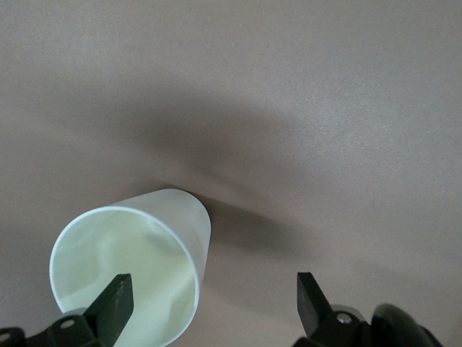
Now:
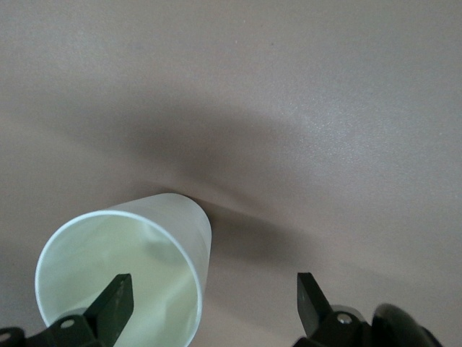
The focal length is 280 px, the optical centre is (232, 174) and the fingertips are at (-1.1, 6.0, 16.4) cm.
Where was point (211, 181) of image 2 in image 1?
[211, 176]
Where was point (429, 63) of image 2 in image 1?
[418, 64]
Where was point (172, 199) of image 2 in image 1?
[173, 195]
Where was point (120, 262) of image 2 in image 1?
[124, 253]
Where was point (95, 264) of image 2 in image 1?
[101, 256]
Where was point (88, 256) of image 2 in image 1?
[95, 249]
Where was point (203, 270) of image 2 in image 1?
[201, 264]
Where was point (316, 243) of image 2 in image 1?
[310, 236]
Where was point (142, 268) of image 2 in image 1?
[145, 259]
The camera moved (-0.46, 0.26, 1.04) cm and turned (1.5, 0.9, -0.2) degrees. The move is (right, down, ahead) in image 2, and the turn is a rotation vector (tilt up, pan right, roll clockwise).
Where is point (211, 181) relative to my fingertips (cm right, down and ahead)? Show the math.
In image 1: (211, 176)
Lens distortion: small
With the camera's turn undone = (211, 176) rotated by (-1.5, -0.9, 0.2) degrees = (207, 183)
Parallax in x = 207 - 211 = -4 px, too small to triangulate
Depth: about 18.8 cm
Right of the camera = (x - centre x) * depth / focal length = (211 - 232) * 18.8 / 280 = -1.4 cm
Down from the camera = (y - centre y) * depth / focal length = (181 - 174) * 18.8 / 280 = 0.5 cm
From the fingertips = (right, down, depth) - fingertips = (-1.4, 0.5, 18.8) - (-1.1, 6.0, 16.4) = (-0.3, -5.5, 2.4) cm
Is that point where the fingertips would close? no
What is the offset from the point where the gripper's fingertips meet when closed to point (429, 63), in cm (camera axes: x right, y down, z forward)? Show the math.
In image 1: (418, 64)
Lens distortion: small
With the camera's turn undone = (418, 64) rotated by (-1.5, -0.9, 0.2) degrees = (410, 74)
Parallax in x = 410 - 429 = -19 px
Pixels from centre = 410 - 232 = 178 px
Depth = (focal length * move right - pixels from centre * move ahead) / parallax = (280 * (-0.46) - 178 * 1.04) / (-19) = (-128.8 - 185.12) / (-19) = -313.92 / (-19) = 16.5 cm
Right of the camera = (x - centre x) * depth / focal length = (429 - 232) * 16.5 / 280 = 11.6 cm
Down from the camera = (y - centre y) * depth / focal length = (63 - 174) * 16.5 / 280 = -6.5 cm
From the fingertips = (right, down, depth) - fingertips = (11.6, -6.5, 16.5) - (-1.1, 6.0, 16.4) = (12.7, -12.5, 0.1) cm
Is that point where the fingertips would close? no
